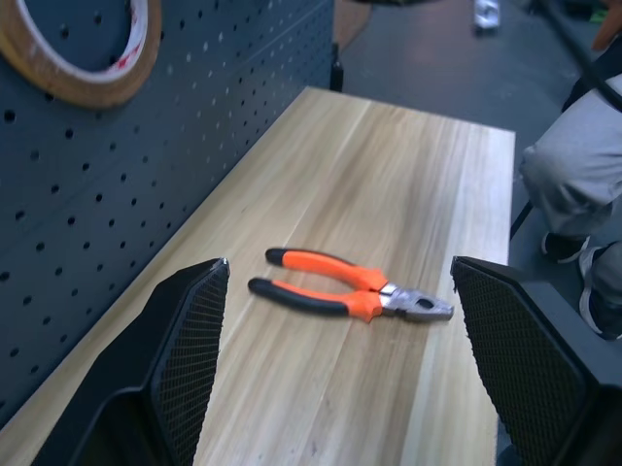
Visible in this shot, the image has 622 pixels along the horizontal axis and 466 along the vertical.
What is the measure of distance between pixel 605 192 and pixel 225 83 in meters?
0.79

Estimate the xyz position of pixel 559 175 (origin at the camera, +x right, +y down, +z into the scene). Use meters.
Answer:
(0.516, -0.124, 0.789)

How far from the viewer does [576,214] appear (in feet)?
2.68

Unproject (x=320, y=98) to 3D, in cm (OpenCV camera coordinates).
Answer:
(1.2, -18.4, 51.7)

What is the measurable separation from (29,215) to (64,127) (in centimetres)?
5.1

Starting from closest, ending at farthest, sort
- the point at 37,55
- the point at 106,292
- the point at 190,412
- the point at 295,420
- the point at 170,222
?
the point at 190,412
the point at 37,55
the point at 295,420
the point at 106,292
the point at 170,222

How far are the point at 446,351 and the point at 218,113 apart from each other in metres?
0.28

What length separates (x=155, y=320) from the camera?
0.07 m

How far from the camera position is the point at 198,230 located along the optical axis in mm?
346

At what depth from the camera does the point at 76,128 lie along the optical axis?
0.704ft

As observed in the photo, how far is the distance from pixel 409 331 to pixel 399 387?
45 mm

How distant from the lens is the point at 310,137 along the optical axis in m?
0.46

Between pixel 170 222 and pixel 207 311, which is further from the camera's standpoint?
pixel 170 222

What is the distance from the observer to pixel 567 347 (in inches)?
2.43

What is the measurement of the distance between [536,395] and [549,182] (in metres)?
0.89

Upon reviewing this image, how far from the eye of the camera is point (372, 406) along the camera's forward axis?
250mm

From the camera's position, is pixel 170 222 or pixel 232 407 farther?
pixel 170 222

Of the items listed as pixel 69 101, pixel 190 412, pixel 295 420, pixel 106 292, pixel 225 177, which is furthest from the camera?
pixel 225 177

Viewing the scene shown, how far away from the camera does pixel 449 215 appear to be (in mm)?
372

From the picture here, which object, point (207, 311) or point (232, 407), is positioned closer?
point (207, 311)

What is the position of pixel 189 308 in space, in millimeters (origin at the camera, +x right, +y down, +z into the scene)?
(-24, 14, 74)

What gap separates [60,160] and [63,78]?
46 mm

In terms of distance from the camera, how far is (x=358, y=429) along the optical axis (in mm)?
241
